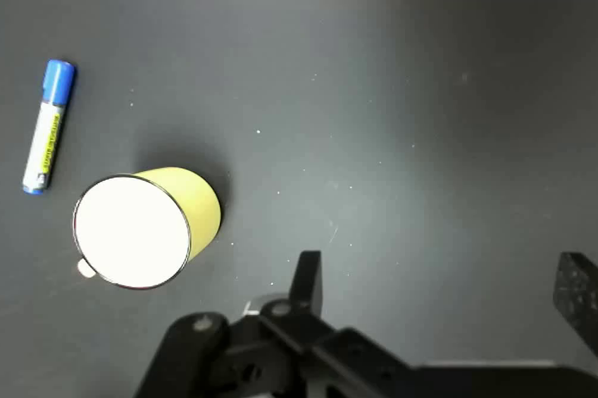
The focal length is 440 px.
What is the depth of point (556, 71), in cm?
38.4
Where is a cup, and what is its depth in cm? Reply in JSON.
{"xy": [145, 229], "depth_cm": 34.8}
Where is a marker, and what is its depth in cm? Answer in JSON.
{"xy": [49, 127], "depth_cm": 40.7}
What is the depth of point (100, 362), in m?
0.483
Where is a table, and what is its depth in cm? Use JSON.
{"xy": [393, 148], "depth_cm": 40.8}
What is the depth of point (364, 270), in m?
0.440
